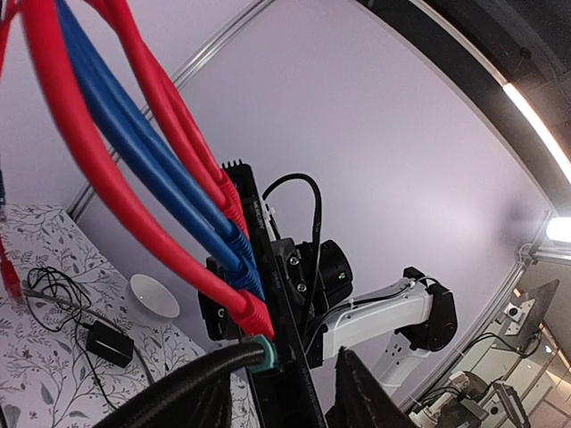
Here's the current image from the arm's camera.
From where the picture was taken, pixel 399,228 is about 70 centimeters away.
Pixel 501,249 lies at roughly 71 centimeters from the camera.
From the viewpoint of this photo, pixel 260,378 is 10 centimeters away.
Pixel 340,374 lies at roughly 8 centimeters from the camera.
